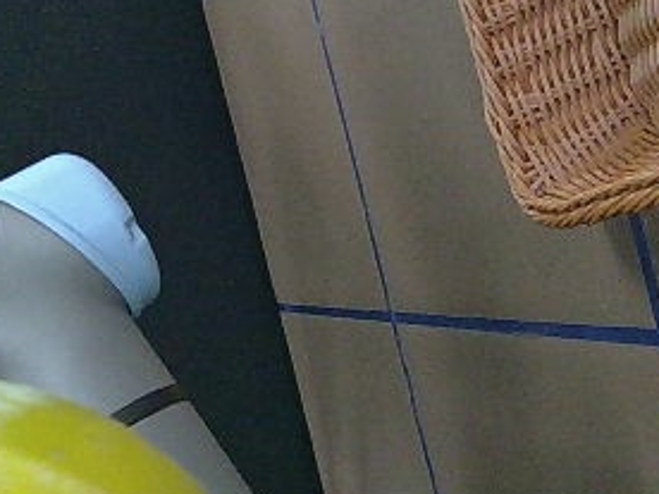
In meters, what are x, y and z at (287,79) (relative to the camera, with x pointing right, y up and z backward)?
(-0.042, 0.168, -1.111)

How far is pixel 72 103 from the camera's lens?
132.1 centimetres

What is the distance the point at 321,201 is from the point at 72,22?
17.39 inches

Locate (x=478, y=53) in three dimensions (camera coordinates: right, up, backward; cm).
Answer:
(7.4, 9.8, -57.5)

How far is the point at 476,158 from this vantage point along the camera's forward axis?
2.502ft

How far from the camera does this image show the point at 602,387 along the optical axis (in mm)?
685

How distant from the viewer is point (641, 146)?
0.55m

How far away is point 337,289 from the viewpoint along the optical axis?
1129mm

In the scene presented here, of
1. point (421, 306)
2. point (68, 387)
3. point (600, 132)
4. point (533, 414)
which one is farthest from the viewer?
point (421, 306)

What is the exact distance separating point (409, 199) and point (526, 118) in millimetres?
328

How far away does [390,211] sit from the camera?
36.95 inches

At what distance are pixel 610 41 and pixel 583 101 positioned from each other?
1.23 inches

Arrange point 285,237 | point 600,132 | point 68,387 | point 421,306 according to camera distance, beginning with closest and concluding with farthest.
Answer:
point 68,387
point 600,132
point 421,306
point 285,237

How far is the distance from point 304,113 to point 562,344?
0.45 m

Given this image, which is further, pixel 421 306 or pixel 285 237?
pixel 285 237

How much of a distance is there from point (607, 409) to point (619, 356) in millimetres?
45

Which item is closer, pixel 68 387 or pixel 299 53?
pixel 68 387

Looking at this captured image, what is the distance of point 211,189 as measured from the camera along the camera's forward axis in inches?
53.64

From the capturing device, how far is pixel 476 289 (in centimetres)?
81.7

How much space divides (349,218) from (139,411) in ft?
2.08

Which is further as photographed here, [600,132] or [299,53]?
[299,53]

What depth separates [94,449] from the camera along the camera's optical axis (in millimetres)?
116

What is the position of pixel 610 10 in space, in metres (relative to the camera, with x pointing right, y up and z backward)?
(0.135, 0.116, -0.562)
